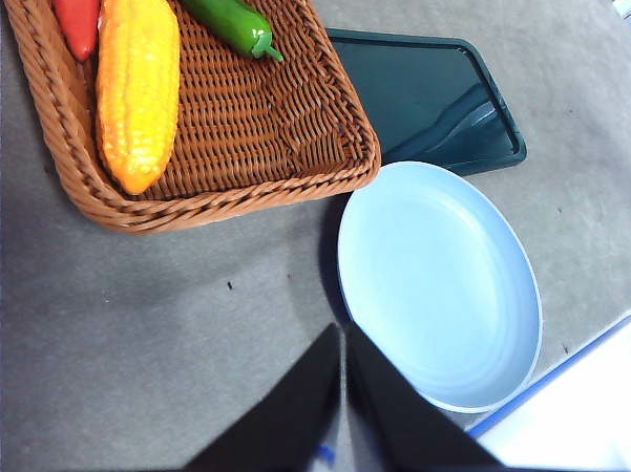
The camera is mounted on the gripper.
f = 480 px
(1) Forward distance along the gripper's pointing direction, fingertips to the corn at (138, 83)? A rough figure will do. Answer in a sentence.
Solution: Counting only the direction the gripper points, the corn at (138, 83) is ahead of the jaw tips by 17 centimetres.
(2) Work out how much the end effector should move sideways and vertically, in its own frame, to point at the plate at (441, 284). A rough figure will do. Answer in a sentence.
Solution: To line the gripper up with the plate at (441, 284) in its own frame, it should move 8 centimetres right and 12 centimetres down.
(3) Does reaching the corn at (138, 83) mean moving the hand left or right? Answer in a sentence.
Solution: Horizontally, the corn at (138, 83) is offset from the gripper to the left.
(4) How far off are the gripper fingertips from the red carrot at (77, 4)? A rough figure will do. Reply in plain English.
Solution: Straight-line range from the fingertips to the red carrot at (77, 4): 28 centimetres.
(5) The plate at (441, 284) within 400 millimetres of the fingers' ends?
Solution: yes
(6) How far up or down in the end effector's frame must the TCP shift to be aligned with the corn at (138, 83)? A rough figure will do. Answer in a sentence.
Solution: The TCP, moving up or down in the end effector's frame to center on the corn at (138, 83), needs to go 5 centimetres up.
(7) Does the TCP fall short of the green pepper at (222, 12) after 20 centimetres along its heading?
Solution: yes
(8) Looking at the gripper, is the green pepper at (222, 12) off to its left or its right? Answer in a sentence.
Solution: Measured against the claw, the green pepper at (222, 12) lies left.
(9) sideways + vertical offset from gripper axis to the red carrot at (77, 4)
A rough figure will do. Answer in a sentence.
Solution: To line the gripper up with the red carrot at (77, 4) in its own frame, it should move 16 centimetres left and 9 centimetres up.
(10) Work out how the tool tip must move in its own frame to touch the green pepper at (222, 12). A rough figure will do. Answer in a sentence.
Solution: The TCP reaches the green pepper at (222, 12) after a tool-frame translation of 9 centimetres left, 9 centimetres up and 27 centimetres forward.
